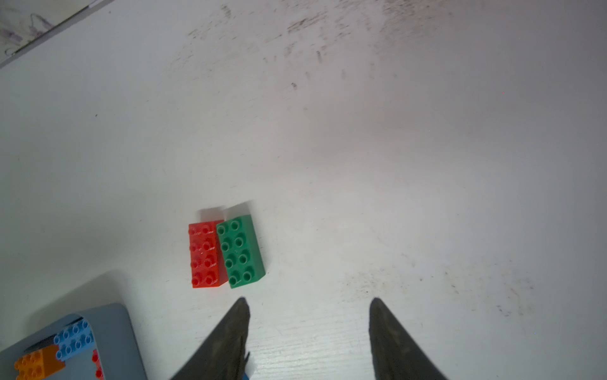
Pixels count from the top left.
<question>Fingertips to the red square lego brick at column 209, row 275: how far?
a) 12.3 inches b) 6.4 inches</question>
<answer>b</answer>
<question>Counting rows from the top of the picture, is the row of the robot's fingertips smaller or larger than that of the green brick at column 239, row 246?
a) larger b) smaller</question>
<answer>a</answer>
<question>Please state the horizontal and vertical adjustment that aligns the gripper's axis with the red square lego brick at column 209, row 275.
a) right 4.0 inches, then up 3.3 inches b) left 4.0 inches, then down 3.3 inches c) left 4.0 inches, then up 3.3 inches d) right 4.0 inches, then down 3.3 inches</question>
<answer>b</answer>
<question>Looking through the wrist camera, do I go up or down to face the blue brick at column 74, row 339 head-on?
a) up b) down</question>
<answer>b</answer>
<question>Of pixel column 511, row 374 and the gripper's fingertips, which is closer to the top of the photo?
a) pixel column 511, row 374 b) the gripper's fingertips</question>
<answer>b</answer>
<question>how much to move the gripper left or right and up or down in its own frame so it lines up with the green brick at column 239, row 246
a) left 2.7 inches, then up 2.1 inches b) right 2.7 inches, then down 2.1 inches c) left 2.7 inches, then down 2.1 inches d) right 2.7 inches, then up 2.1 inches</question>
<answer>c</answer>
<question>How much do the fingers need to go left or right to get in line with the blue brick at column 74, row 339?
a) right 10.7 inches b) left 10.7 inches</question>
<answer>b</answer>
